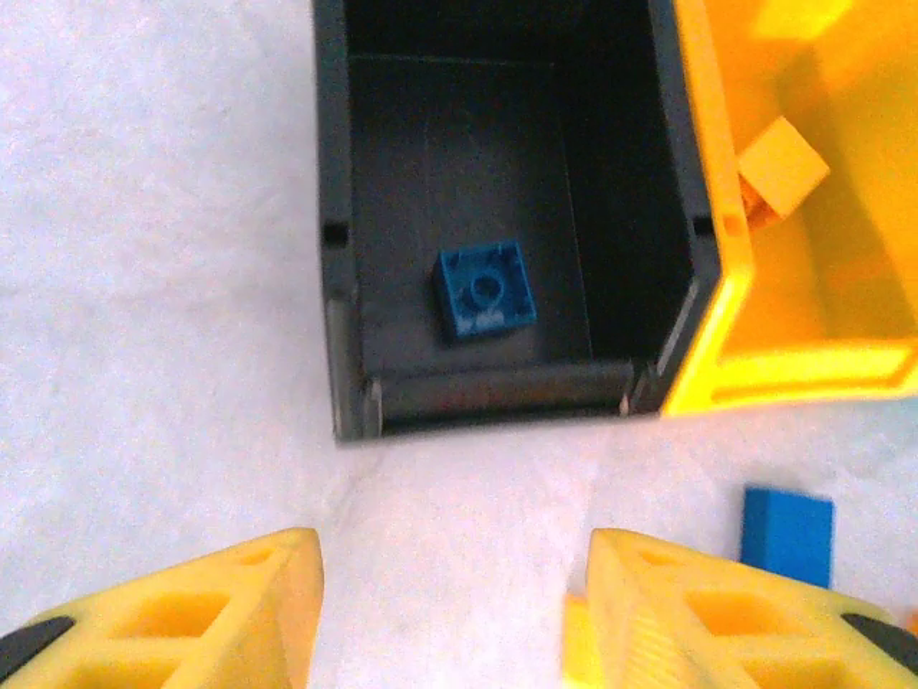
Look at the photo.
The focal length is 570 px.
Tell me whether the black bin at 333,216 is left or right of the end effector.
Left

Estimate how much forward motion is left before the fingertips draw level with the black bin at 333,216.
8.5 cm

